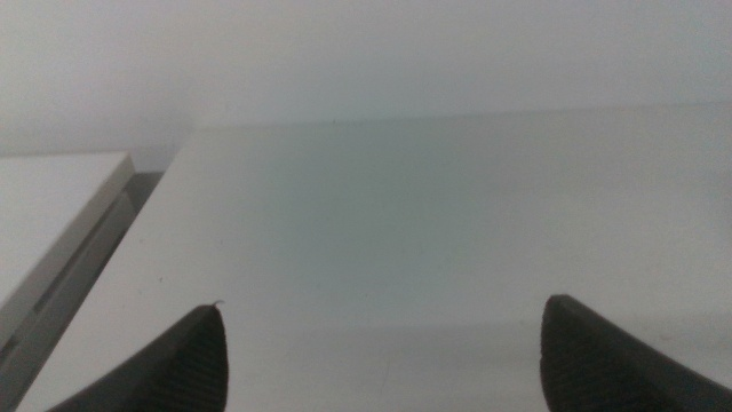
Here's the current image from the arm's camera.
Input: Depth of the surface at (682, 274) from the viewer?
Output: 37.1 centimeters.
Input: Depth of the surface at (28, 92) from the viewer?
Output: 60.3 centimeters.
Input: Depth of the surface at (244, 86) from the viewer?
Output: 60.0 centimeters.
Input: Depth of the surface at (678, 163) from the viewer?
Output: 50.4 centimeters.
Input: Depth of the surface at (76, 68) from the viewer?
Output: 58.8 centimeters.
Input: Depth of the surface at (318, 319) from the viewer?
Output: 35.1 centimeters.
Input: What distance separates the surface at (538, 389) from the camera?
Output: Estimated at 29.8 centimeters.
